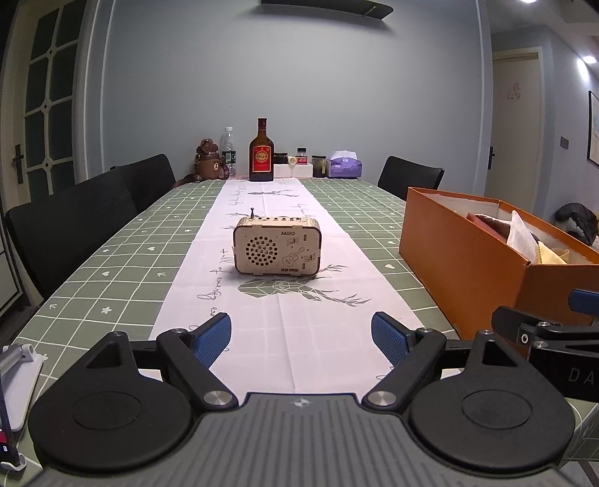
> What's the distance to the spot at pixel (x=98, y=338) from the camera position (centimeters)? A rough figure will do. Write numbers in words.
twenty-three centimetres
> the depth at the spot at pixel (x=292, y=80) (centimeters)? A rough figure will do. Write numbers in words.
one hundred ten centimetres
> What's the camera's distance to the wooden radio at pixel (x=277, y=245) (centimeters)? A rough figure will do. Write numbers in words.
thirty-seven centimetres
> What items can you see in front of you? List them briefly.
Radio, dark bottle, water bottle, jars, tissue pack, orange box, chairs, table.
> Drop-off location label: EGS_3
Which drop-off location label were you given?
The drop-off location label is EGS_3.
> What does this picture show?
It shows a small retro-style radio on a covered dining table, seen from behind a black gripper with blue pads.
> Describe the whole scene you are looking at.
A long table with a green checked covering and a white runner stands in a room with grey walls. A small wooden-looking radio sits on the runner, with a dark bottle, jars and a purple tissue pack at the far end and an open orange box on the right. Black chairs are placed along the sides, and your gripper is visible at the bottom.
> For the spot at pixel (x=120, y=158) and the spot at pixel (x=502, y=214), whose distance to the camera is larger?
the spot at pixel (x=120, y=158)
